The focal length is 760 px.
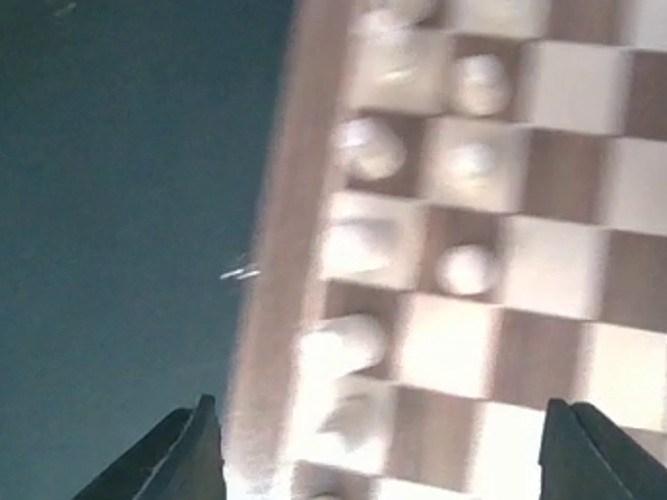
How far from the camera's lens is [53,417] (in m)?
0.308

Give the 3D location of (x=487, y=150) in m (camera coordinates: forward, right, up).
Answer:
(0.254, 0.052, 0.034)

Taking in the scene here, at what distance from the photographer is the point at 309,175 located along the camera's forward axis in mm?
268

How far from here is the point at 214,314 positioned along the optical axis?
296 millimetres

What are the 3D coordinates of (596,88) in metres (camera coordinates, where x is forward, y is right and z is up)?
(0.247, 0.088, 0.054)

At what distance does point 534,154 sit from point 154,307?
0.156 meters

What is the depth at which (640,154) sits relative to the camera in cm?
24.2

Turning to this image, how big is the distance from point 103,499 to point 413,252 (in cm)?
19.3

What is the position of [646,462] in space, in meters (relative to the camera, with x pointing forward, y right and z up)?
(0.074, 0.030, -0.020)

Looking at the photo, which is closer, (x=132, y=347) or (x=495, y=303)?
(x=495, y=303)

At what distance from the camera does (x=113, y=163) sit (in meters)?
0.311

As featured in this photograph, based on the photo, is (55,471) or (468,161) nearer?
(468,161)

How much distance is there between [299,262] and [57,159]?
4.82 inches

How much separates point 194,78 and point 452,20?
110 mm

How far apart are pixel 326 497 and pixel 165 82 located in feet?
0.565

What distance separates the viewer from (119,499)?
70mm

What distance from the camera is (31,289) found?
1.032ft

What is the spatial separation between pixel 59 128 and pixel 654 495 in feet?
0.976

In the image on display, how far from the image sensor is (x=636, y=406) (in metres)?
0.237

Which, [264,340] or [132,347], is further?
[132,347]

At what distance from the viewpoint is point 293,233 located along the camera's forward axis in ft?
0.877
